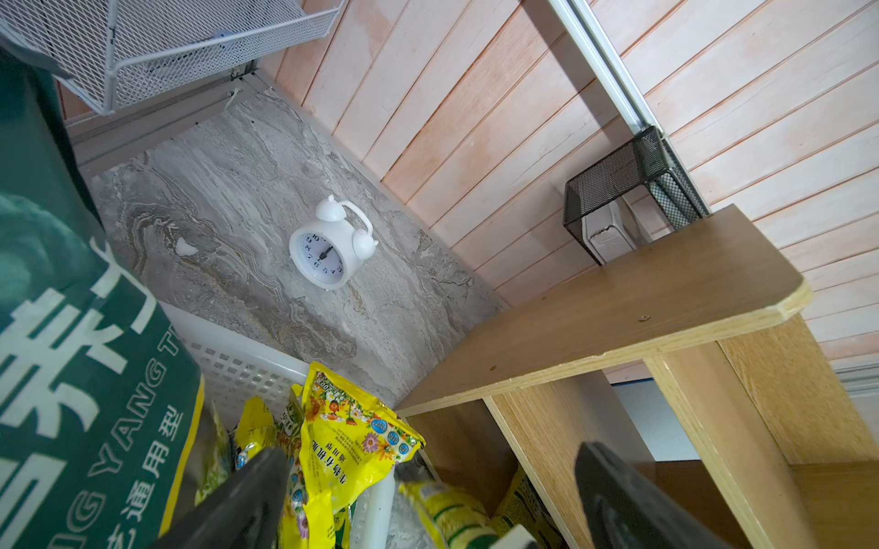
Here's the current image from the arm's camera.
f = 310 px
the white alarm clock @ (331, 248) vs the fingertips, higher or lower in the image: higher
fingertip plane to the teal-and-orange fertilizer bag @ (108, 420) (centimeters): 0.7
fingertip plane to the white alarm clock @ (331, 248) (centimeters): 29.3
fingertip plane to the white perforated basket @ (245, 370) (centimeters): 13.3
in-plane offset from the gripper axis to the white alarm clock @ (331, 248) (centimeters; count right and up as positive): (-12.5, -5.2)
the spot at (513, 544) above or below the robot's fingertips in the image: below
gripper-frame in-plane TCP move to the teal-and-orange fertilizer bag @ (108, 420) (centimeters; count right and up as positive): (-10.5, +0.5)
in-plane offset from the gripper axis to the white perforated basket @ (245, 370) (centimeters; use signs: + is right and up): (-15.5, -9.0)
